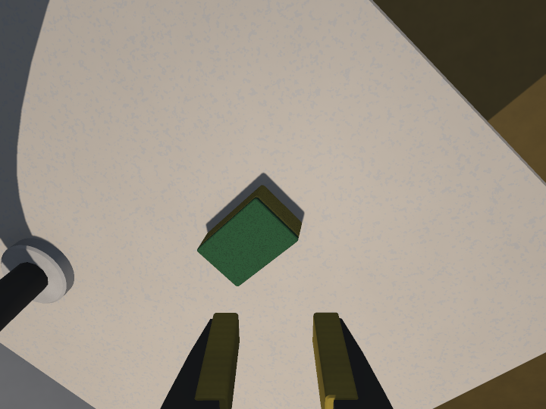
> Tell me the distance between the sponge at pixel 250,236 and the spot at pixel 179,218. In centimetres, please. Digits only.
9.9
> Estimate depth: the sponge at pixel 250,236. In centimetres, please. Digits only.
42.3
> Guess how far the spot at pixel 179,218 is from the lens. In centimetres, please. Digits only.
47.4
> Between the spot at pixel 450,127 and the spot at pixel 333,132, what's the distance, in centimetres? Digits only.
10.6
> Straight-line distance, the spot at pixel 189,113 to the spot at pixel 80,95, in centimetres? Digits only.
11.8
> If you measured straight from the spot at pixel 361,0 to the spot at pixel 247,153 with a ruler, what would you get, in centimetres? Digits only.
17.3
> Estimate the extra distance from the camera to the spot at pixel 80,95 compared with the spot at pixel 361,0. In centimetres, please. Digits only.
8.2
